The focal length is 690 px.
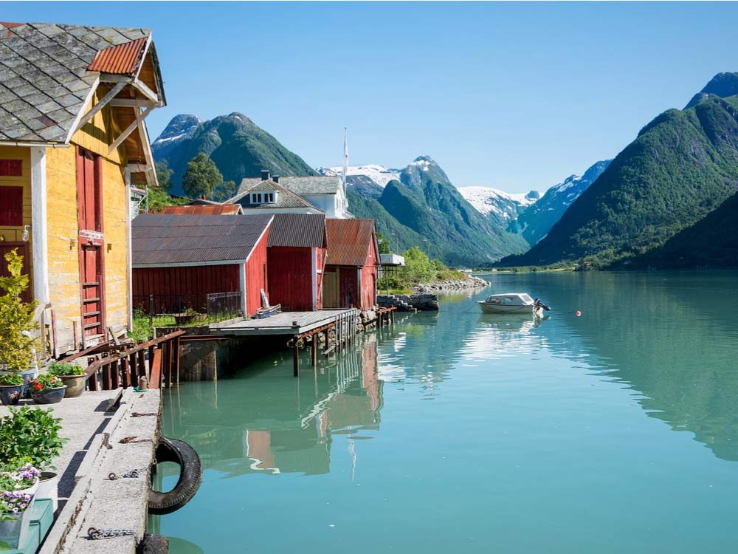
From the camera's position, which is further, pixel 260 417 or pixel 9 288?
pixel 260 417

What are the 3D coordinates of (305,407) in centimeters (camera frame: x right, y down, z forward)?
(-201, 410, 2169)

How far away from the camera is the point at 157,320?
92.8 ft

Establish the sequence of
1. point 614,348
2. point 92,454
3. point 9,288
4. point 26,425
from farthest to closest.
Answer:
point 614,348
point 9,288
point 92,454
point 26,425

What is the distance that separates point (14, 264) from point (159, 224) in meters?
22.3

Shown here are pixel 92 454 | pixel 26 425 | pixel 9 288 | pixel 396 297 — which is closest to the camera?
pixel 26 425

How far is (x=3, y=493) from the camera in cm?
591

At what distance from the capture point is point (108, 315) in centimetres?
2077

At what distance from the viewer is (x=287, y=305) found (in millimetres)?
37469

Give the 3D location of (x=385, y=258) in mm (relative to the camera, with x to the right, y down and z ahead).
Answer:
(1407, -1594, 58375)

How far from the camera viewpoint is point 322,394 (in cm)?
2380

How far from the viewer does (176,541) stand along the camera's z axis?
35.7ft

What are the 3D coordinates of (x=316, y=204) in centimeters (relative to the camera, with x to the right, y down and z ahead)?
(-570, -777, 7444)

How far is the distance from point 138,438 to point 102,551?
3.78 meters

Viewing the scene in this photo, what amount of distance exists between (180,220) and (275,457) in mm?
22423

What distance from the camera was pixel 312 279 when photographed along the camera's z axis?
37.5 m

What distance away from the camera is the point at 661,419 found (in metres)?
18.9

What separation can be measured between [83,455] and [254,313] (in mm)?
23833

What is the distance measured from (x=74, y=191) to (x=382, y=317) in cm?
3386

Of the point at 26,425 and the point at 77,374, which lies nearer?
the point at 26,425

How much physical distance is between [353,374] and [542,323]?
79.4ft

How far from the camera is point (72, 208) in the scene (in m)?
17.7

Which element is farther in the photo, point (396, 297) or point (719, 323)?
point (396, 297)
